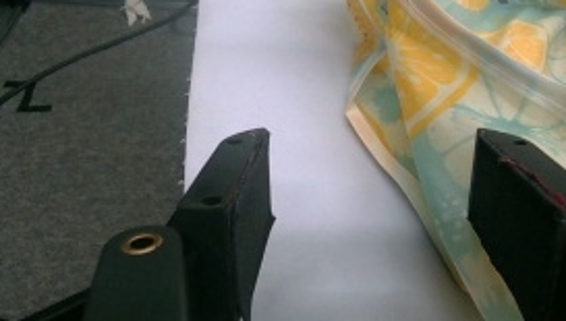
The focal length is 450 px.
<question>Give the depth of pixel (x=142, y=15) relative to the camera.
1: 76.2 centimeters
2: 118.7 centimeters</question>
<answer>2</answer>
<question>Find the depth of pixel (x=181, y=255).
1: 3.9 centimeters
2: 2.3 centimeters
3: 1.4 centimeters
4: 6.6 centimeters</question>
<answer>4</answer>
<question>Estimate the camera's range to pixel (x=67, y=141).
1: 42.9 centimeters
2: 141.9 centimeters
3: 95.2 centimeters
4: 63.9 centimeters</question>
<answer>3</answer>
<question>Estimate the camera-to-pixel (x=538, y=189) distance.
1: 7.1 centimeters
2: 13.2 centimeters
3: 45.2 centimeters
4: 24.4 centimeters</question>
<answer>1</answer>
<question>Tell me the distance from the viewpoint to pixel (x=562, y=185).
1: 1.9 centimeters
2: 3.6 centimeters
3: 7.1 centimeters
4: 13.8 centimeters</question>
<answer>3</answer>
